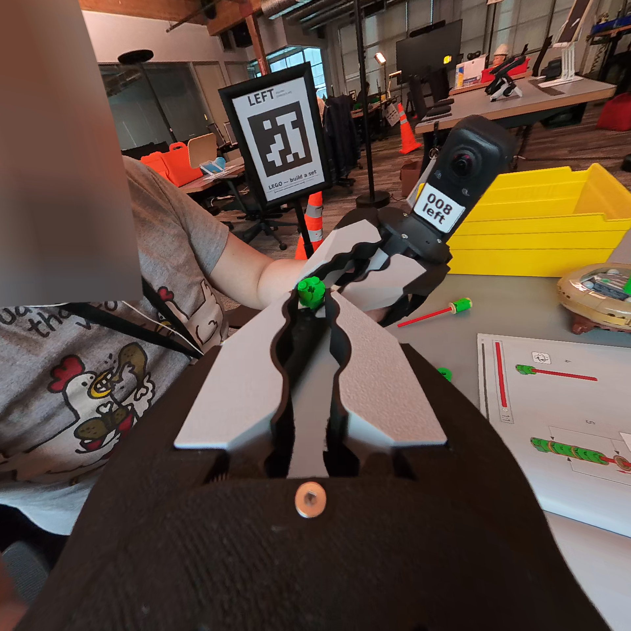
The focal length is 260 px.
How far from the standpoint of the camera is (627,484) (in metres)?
0.20

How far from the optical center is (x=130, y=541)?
4.5cm

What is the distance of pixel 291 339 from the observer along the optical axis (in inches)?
4.23

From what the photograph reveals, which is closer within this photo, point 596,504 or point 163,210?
point 596,504

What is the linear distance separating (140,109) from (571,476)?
6.55m

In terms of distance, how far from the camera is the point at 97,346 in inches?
11.52

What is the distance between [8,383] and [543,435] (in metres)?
0.48

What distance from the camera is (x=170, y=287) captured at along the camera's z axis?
37.4 centimetres

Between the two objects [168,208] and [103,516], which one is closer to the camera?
[103,516]

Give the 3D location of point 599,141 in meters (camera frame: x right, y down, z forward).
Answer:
(3.053, -1.874, 2.845)

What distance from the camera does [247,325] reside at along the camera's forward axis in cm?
10.4

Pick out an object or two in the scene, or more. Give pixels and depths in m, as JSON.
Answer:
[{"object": "yellow ribbed plastic bin", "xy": [532, 232], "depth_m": 0.369}, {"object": "white printed instruction sheet", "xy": [546, 409], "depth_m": 0.259}, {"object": "grey matte table", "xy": [512, 307], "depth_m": 0.376}, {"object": "round tan domed model", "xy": [597, 293], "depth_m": 0.289}]

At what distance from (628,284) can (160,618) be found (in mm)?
433

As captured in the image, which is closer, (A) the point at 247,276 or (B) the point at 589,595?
(B) the point at 589,595

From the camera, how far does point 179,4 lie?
485.5cm

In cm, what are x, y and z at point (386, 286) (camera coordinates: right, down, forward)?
(4.6, -1.9, 17.2)

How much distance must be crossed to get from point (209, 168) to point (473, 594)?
117.16 inches

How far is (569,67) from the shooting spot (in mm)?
1390
